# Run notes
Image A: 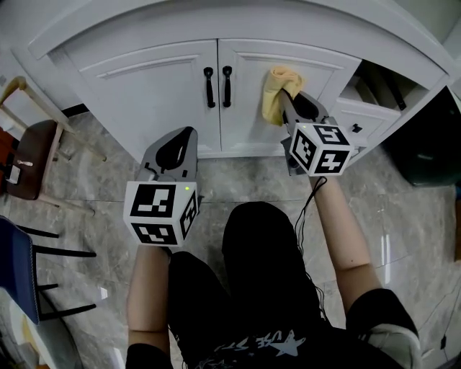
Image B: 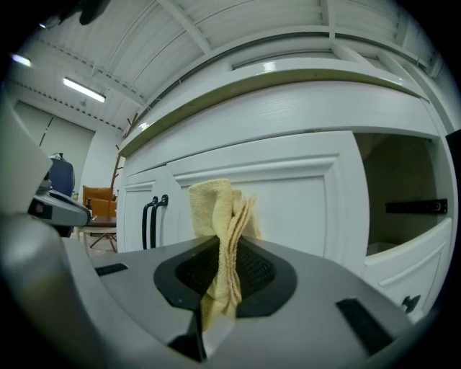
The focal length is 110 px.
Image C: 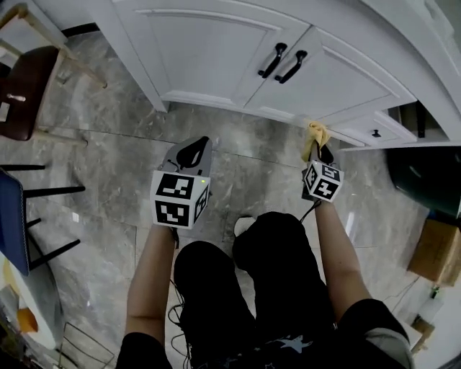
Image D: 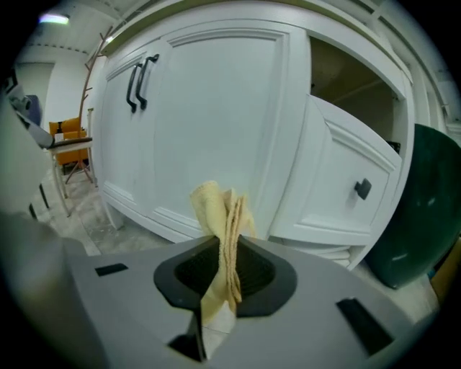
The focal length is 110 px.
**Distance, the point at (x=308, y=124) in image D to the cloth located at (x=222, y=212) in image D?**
Around 0.161 meters.

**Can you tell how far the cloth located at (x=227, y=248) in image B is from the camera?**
Somewhere near 0.102 meters.

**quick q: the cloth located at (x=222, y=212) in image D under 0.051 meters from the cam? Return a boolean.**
False

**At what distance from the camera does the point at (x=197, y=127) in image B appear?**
The camera is 0.177 meters from the point at (x=197, y=127) in image B.

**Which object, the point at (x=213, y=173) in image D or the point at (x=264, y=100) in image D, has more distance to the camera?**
It would be the point at (x=213, y=173) in image D.

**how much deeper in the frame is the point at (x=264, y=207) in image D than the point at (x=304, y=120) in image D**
Roughly 0.051 meters farther from the camera.

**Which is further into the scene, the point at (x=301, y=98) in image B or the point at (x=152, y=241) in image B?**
The point at (x=152, y=241) in image B, it's more distant.

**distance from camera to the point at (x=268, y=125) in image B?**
Somewhere near 0.124 meters.

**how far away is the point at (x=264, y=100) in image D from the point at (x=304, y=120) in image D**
Around 0.062 meters, point to point.

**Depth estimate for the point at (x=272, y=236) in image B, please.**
The camera is 0.104 meters from the point at (x=272, y=236) in image B.

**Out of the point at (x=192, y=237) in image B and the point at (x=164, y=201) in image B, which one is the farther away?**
I'd go with the point at (x=164, y=201) in image B.

